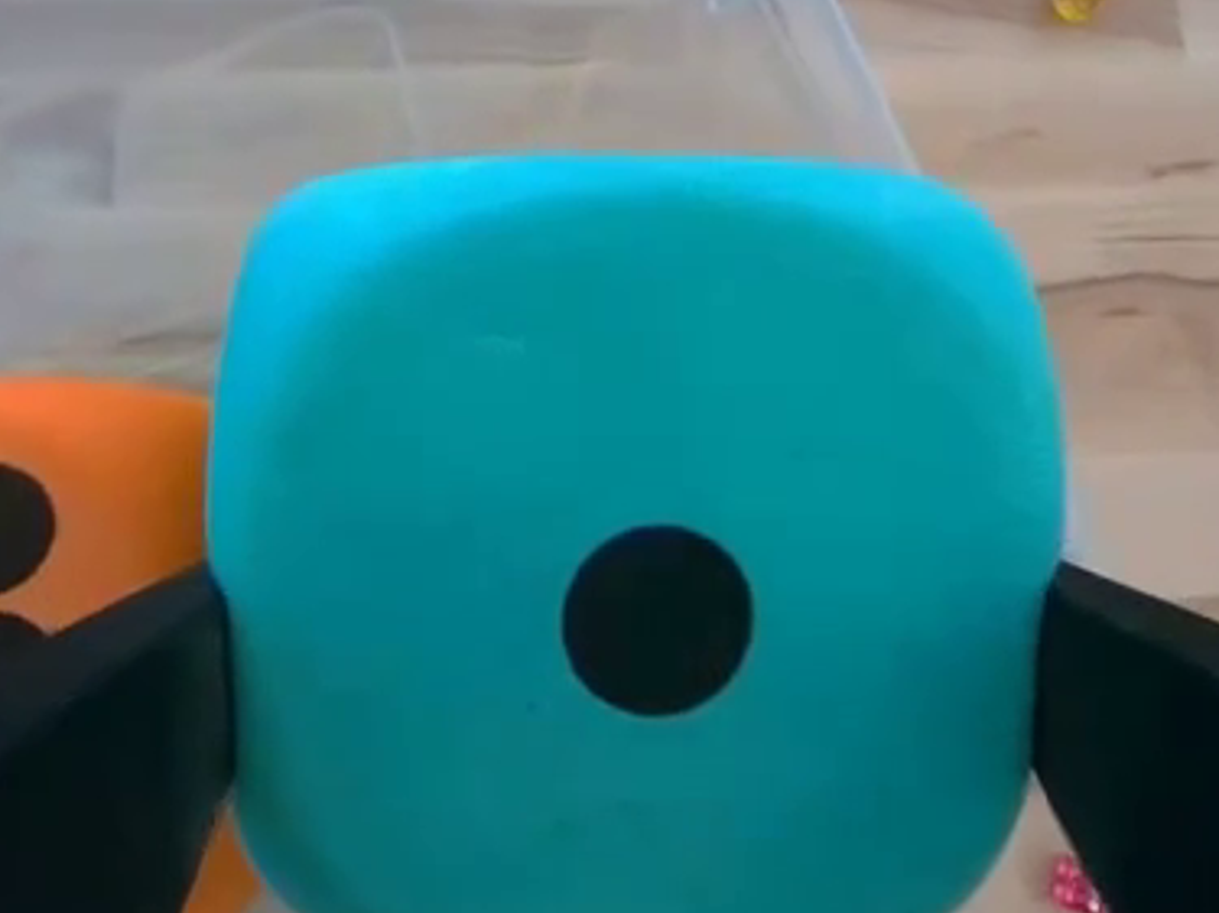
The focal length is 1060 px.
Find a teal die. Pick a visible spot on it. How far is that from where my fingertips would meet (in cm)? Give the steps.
Where the fingertips would meet: at (633, 589), depth ≈ 11.0 cm
Teal die: at (638, 446), depth ≈ 9.3 cm
Forward = object depth - fingertip depth = 9.3 - 11.0 = -1.7 cm
Right of the fingertips ≈ -0.1 cm
Down from the fingertips ≈ -1.5 cm
Total distance = sqrt(forward^2 + right^2 + down^2) = sqrt((-1.7)^2 + (-0.1)^2 + (-1.5)^2) = 2.3 cm
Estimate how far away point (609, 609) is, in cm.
9.4
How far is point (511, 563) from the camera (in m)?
0.093
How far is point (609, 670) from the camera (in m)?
0.094
